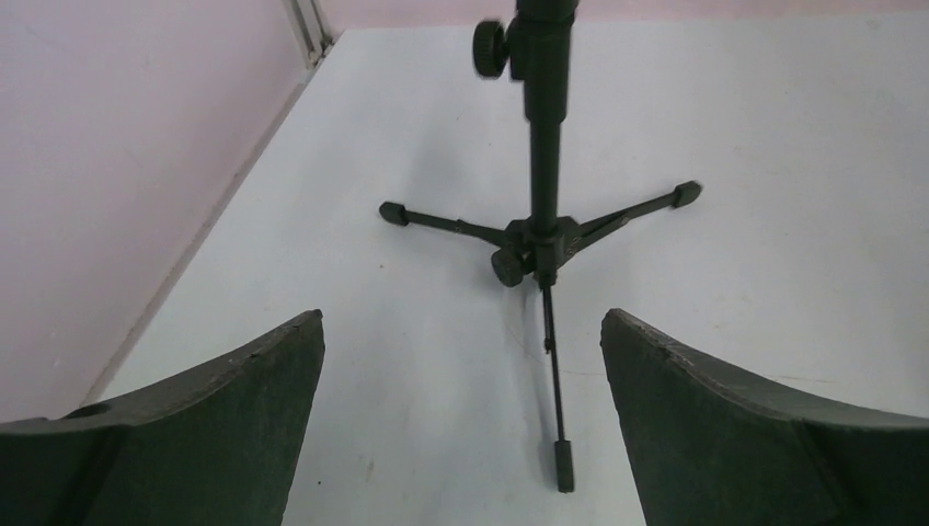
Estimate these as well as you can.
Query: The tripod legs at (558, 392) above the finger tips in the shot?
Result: No
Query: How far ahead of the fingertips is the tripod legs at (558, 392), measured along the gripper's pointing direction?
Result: Roughly 2.0 cm
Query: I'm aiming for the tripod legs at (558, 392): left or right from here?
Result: Right
